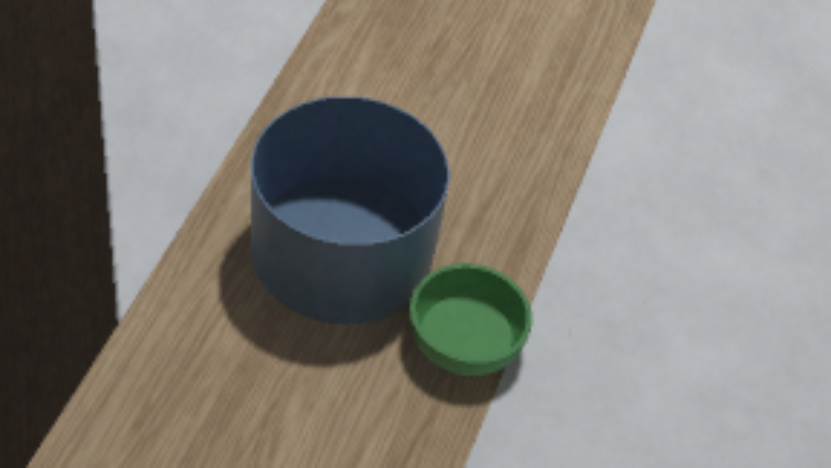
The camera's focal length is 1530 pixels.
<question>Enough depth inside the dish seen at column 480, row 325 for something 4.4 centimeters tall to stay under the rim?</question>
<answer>nope</answer>
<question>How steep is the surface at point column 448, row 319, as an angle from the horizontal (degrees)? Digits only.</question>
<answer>1</answer>
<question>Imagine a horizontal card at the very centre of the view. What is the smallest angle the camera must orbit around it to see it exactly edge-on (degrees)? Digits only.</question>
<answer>50</answer>
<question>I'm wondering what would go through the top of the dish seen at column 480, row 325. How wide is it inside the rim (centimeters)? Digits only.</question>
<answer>7.0</answer>
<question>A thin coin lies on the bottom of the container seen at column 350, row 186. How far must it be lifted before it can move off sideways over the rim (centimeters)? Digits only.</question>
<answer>7.8</answer>
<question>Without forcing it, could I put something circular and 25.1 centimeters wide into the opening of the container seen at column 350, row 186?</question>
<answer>nope</answer>
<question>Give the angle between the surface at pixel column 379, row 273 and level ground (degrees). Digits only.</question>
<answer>89</answer>
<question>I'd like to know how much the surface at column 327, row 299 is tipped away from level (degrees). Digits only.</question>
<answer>88</answer>
